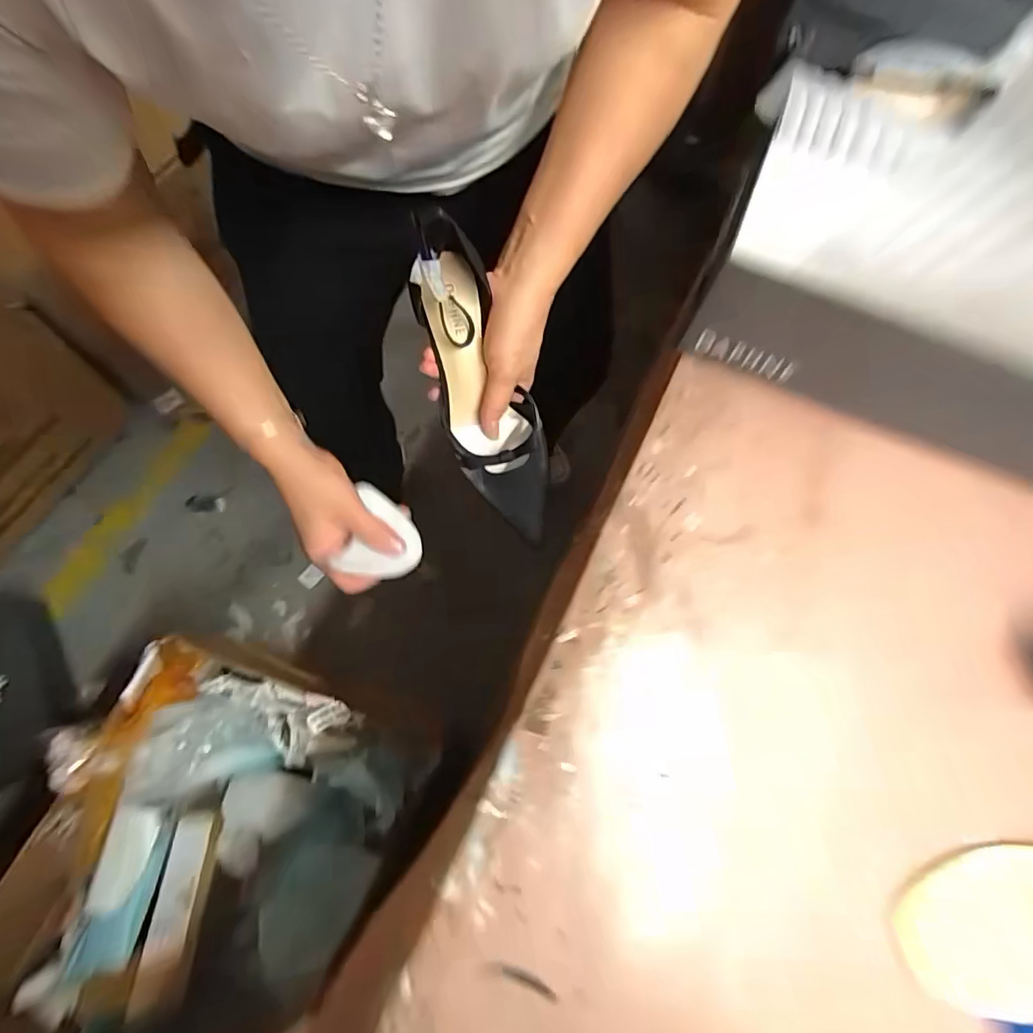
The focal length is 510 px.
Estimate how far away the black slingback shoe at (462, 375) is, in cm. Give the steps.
Edge pixels: (414, 214), (538, 543)
True size parallel to the image plane ≈ 27.5 cm
Apparent size = √((538 - 414)² + (543 - 214)²) = 352 px
Depth = focal length · true size / apparent size = 510 · 27.5 / 352 = 39.8 cm
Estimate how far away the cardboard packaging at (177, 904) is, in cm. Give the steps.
Edge pixels: (204, 810), (151, 1017)
True size parallel to the image plane ≈ 23.0 cm
Apparent size = √((204 - 151)² + (1017 - 810)²) = 214 px
Depth = focal length · true size / apparent size = 510 · 23.0 / 214 = 54.8 cm
